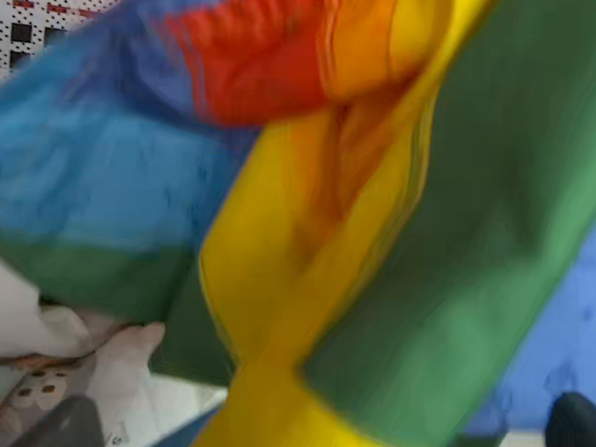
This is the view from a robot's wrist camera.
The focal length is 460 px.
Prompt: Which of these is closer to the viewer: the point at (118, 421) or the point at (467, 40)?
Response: point at (467, 40)

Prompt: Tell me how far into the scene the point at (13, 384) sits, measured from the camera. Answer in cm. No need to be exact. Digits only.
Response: 29

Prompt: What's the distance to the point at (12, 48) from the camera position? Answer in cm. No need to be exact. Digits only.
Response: 51

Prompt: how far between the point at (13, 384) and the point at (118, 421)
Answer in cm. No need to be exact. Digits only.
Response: 6

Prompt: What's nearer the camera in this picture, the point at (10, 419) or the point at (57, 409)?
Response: point at (57, 409)

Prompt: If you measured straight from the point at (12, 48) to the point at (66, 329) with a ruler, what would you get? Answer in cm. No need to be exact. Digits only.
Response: 37

